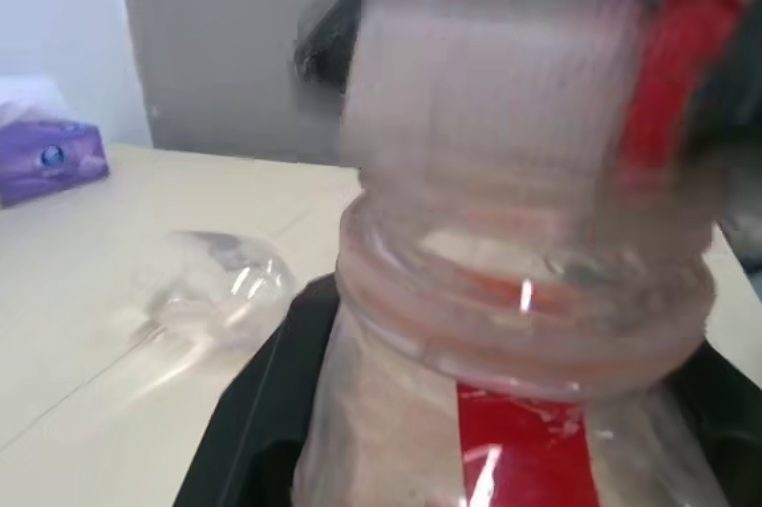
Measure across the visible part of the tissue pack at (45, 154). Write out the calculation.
Physical size ≈ 7.2 cm
Edge pixels: (36, 123), (56, 190)
Apparent size = √((56 − 36)² + (190 − 123)²) = 70 px
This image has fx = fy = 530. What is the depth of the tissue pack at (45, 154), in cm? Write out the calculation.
Distance = focal length × physical size ÷ apparent size = 530 × 7.2 ÷ 70 = 54.5 cm
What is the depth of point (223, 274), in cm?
30.3
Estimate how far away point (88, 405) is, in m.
0.272
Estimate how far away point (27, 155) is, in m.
0.514
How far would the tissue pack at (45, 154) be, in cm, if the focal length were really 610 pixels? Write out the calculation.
Distance = focal length × physical size ÷ apparent size = 610 × 7.2 ÷ 70 = 62.7 cm
